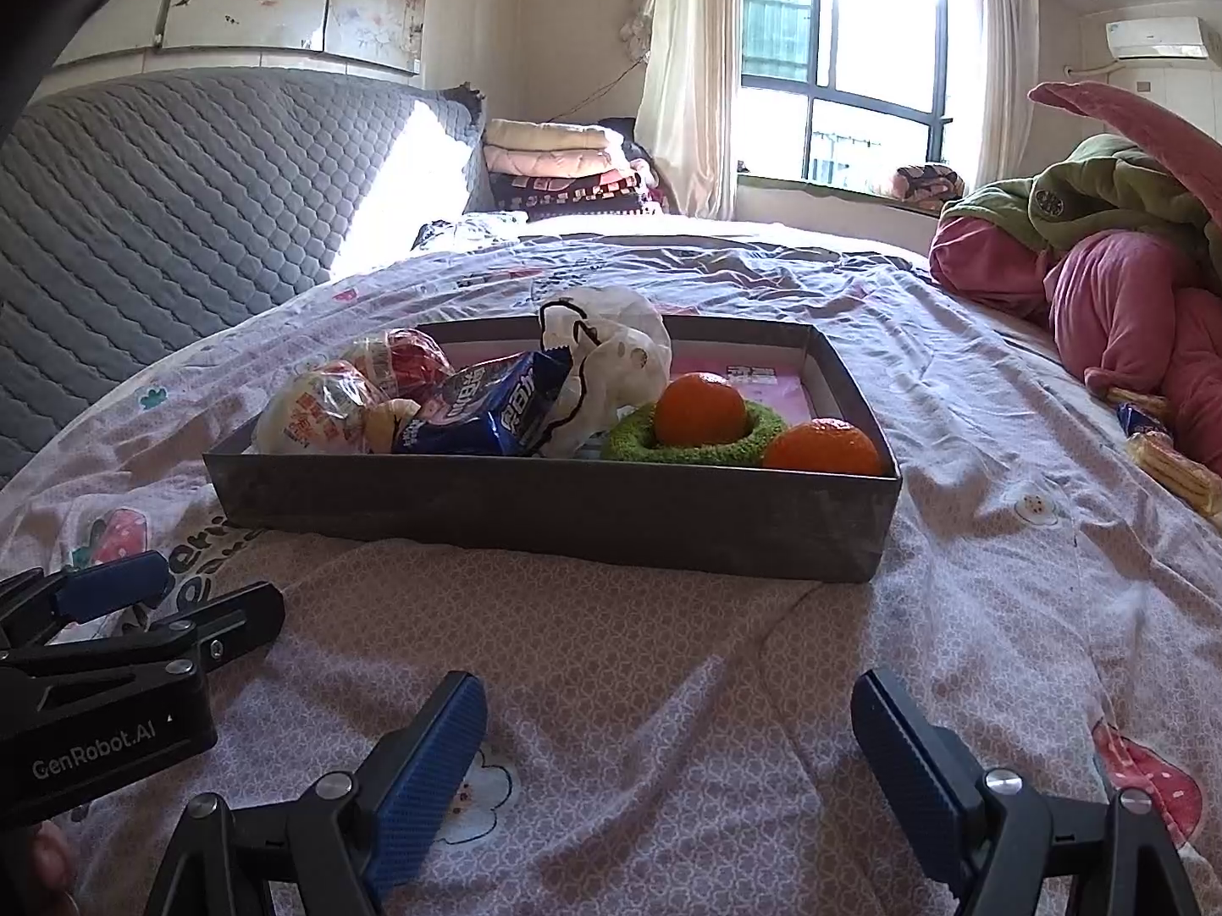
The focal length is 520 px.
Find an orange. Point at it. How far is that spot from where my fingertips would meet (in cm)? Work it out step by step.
Where the fingertips would meet: at (676, 677), depth ≈ 12.9 cm
Orange: at (699, 409), depth ≈ 19.9 cm
Forward = object depth - fingertip depth = 19.9 - 12.9 = 7.0 cm
Right of the fingertips ≈ 0.9 cm
Down from the fingertips ≈ -8.5 cm
Straight-line distance = sqrt(forward^2 + right^2 + down^2) = sqrt(7.0^2 + 0.9^2 + (-8.5)^2) = 11.0 cm
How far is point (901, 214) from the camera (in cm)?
230.1
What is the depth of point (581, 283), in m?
0.55
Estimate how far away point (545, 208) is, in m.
1.63
